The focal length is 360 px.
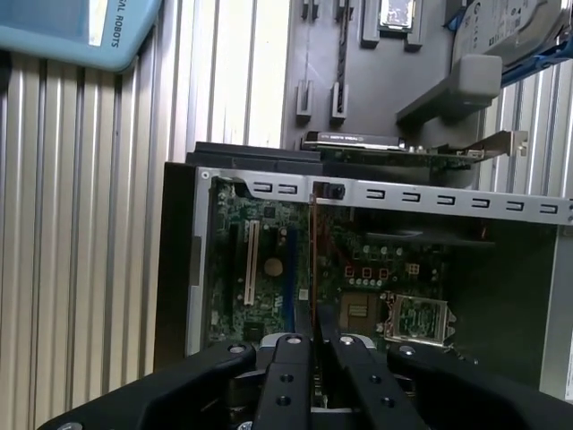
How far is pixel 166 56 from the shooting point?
375 millimetres

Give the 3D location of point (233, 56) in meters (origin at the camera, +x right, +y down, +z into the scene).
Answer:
(-0.058, -0.174, 0.377)

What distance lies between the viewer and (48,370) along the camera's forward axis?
391 millimetres

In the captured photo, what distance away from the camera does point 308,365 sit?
0.337 feet

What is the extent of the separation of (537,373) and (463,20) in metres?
0.326

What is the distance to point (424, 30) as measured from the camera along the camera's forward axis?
36.4cm

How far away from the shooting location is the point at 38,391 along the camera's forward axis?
15.43 inches

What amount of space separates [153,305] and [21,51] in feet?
0.941

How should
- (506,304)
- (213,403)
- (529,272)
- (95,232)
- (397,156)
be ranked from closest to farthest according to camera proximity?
(213,403), (529,272), (506,304), (397,156), (95,232)

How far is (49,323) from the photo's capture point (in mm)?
390

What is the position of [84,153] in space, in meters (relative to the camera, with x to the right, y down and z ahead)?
(-0.219, -0.071, 0.378)

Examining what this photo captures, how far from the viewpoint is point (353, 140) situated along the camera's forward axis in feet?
1.006

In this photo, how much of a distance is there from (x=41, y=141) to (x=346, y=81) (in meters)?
0.335

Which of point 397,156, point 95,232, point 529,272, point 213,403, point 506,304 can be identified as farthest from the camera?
point 95,232

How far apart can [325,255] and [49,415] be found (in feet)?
1.172

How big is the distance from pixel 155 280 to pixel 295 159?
23.7cm

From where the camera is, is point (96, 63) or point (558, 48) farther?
point (96, 63)

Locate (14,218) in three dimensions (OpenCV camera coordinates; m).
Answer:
(-0.297, -0.001, 0.382)

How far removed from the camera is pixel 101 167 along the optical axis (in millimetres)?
380

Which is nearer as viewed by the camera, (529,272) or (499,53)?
(529,272)

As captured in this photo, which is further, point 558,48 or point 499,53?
point 499,53

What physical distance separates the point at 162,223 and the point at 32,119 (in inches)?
10.95

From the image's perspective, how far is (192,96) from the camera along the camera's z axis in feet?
1.239
